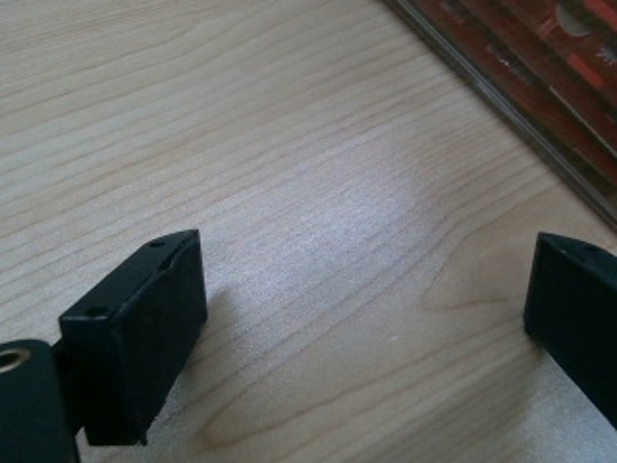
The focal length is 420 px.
Operator: Can you tell if the spot at pixel 398,240 is more than 8.2 cm away from the camera?
A: No
B: Yes
Robot: B: Yes
Operator: Can you tell if the spot at pixel 434,161 is more than 30 cm away from the camera?
A: Yes
B: No
Robot: B: No
Operator: Can you tell if the spot at pixel 137,296 is more than 3 cm away from the camera?
A: No
B: Yes
Robot: B: Yes
Operator: Can you tell if the spot at pixel 369,97 is more than 9.5 cm away from the camera?
A: No
B: Yes
Robot: B: Yes
Operator: Can you tell if the spot at pixel 157,76 is more than 9 cm away from the camera?
A: Yes
B: No
Robot: A: Yes
